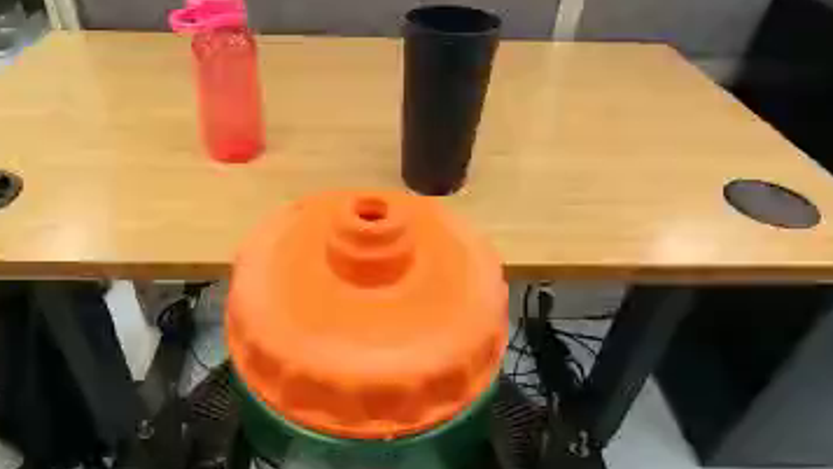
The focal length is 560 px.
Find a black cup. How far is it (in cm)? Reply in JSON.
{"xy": [446, 40], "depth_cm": 47.4}
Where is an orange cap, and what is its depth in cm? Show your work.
Pixel: (369, 299)
Opposite edges: (227, 315), (505, 315)
Span in pixels = 505 - 227 = 278 px
True span ≈ 6.3 cm
Depth = focal length · true span / span in pixels = 560 · 6.3 / 278 = 12.7 cm
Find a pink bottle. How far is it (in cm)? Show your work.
Pixel: (225, 47)
Opposite edges: (197, 79), (256, 64)
Span in pixels = √((256 - 197)² + (79 - 64)²) = 61 px
True span ≈ 6.0 cm
Depth = focal length · true span / span in pixels = 560 · 6.0 / 61 = 55.1 cm
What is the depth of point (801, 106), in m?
0.881
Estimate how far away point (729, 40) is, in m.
1.001
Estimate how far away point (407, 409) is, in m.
0.115
